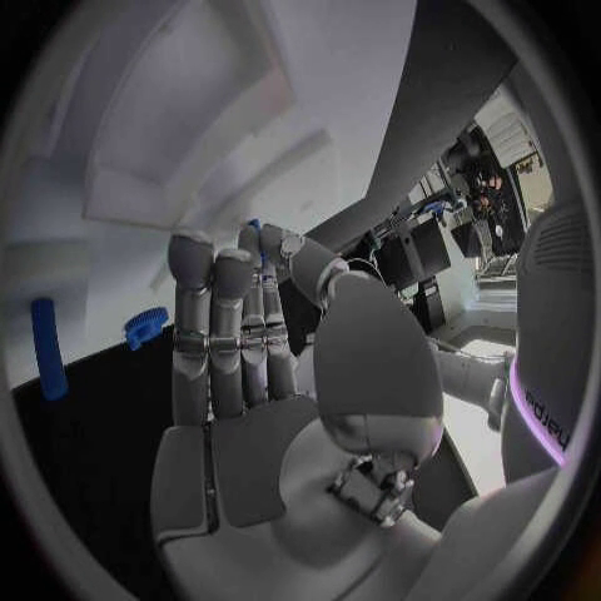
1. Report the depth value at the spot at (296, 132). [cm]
approx. 6.9 centimetres
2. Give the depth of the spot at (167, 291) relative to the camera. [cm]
approx. 15.0 centimetres
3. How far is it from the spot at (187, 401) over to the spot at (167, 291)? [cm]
approx. 12.8 centimetres
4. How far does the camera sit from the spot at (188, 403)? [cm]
approx. 6.6 centimetres
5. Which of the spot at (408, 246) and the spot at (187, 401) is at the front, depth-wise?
the spot at (187, 401)
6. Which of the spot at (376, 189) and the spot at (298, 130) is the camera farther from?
the spot at (376, 189)
